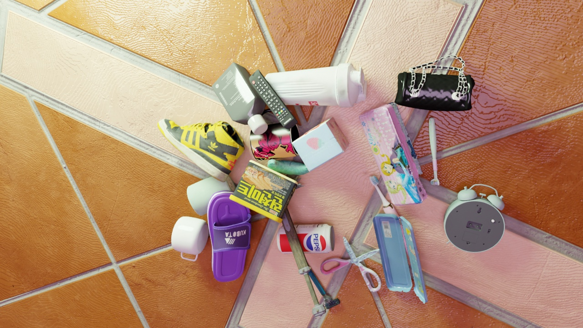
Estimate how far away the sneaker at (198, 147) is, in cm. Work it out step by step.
Edge pixels: (160, 120), (231, 170)
Actual size parallel to the image plane ~ 21.3 cm
Size in pixels = sqrt((231 - 160)**2 + (170 - 120)**2) = 87 px
Focal length ~ 420 px
Depth = focal length * actual size / size in pixels = 420 * 21.3 / 87 = 102.8 cm
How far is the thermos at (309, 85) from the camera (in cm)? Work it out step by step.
Edge pixels: (277, 94), (365, 82)
Actual size parallel to the image plane ~ 19.9 cm
Size in pixels = sqrt((365 - 277)**2 + (94 - 82)**2) = 89 px
Depth = focal length * actual size / size in pixels = 420 * 19.9 / 89 = 93.9 cm
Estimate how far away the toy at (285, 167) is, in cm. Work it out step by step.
Edge pixels: (267, 165), (308, 169)
Actual size parallel to the image plane ~ 9.7 cm
Size in pixels = sqrt((308 - 267)**2 + (169 - 165)**2) = 41 px
Depth = focal length * actual size / size in pixels = 420 * 9.7 / 41 = 99.4 cm
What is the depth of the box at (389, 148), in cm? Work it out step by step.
Edge pixels: (377, 107), (413, 203)
Actual size parallel to the image plane ~ 23.1 cm
Size in pixels = sqrt((413 - 377)**2 + (203 - 107)**2) = 103 px
Depth = focal length * actual size / size in pixels = 420 * 23.1 / 103 = 94.2 cm
